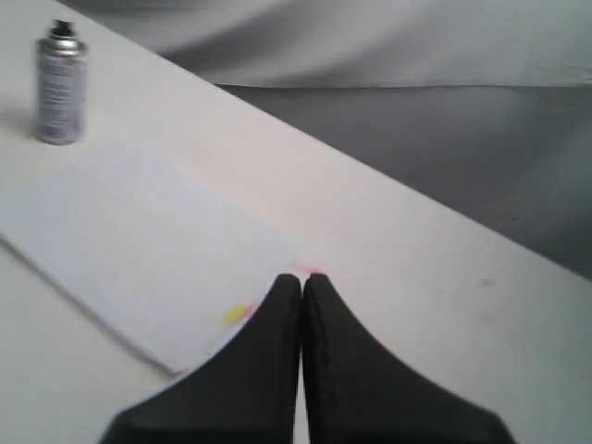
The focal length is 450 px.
how long the spray can seen at (60, 51) is?
Answer: Looks like 16 cm.
Compute the depth of the spray can seen at (60, 51) in camera coordinates.
Answer: Maybe 56 cm.
